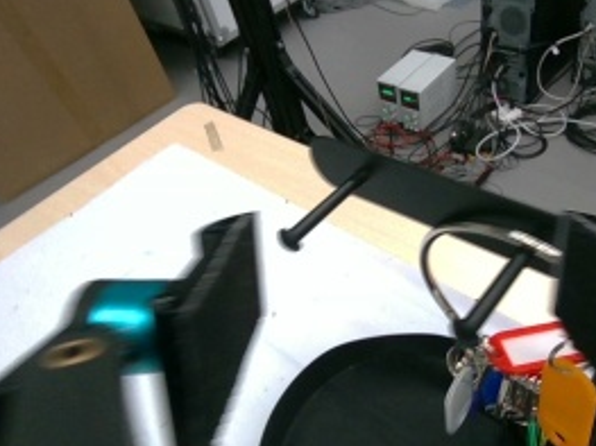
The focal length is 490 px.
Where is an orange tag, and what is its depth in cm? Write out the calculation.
Pixel: (569, 392)
Edges: (541, 405), (595, 410)
Apparent size = √((595 − 541)² + (410 − 405)²) = 54 px
True size ≈ 2.3 cm
Distance from the camera = focal length × true size ÷ apparent size = 490 × 2.3 ÷ 54 = 20.9 cm
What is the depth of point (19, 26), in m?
1.496
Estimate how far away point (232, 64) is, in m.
2.075
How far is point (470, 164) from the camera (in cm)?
143.0
